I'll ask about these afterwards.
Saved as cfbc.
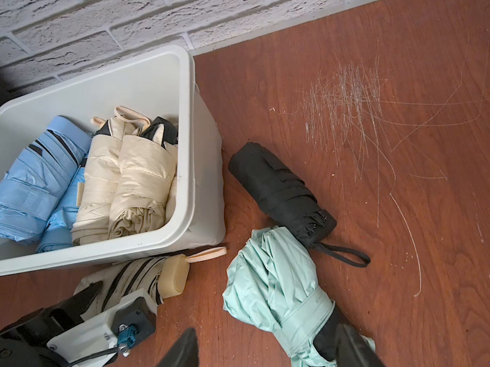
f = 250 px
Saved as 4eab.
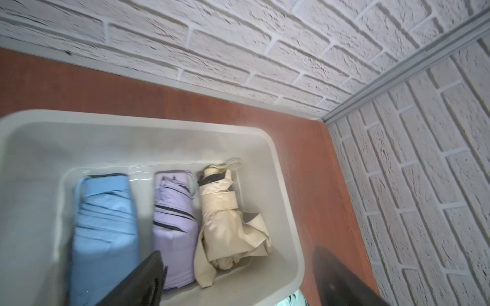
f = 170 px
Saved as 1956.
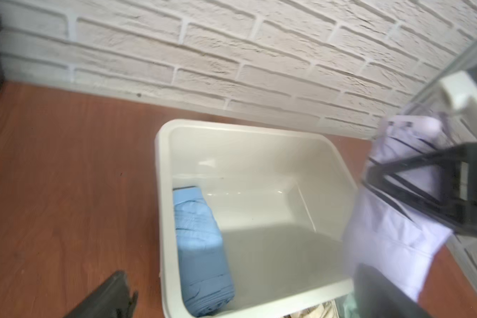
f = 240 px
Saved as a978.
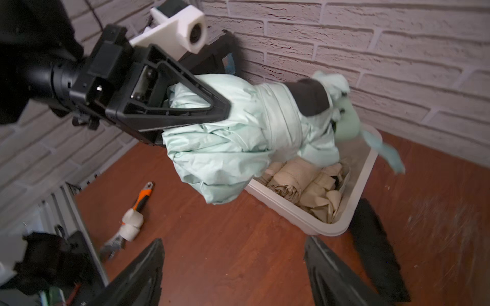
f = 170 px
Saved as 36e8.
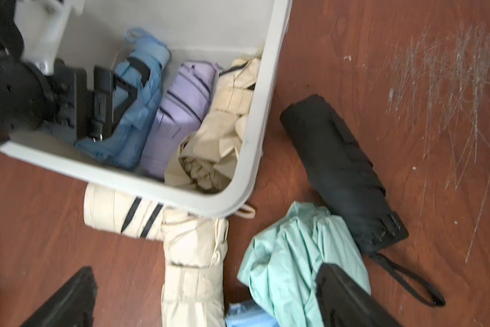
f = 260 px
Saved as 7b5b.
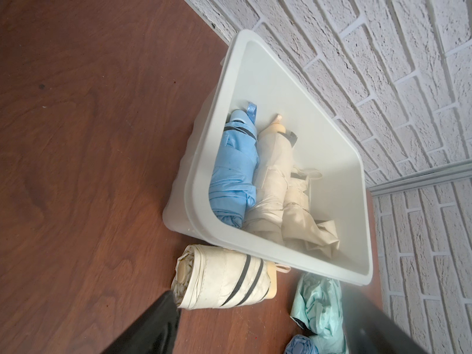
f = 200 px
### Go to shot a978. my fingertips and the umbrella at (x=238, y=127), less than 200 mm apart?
yes

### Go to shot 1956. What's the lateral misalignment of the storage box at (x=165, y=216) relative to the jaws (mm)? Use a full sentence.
The left/right displacement of the storage box at (x=165, y=216) relative to the tool tip is 77 mm left.

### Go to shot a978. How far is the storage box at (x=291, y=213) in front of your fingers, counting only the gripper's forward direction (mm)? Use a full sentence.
The storage box at (x=291, y=213) lies ahead of the gripper tips, along the gripper axis, by 136 mm.

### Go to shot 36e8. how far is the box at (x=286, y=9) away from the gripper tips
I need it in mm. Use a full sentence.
The box at (x=286, y=9) lies roughly 202 mm from the fingertips.

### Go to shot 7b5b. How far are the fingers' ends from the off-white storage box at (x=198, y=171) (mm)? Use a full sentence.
The gap from the gripper tips to the off-white storage box at (x=198, y=171) is around 81 mm.

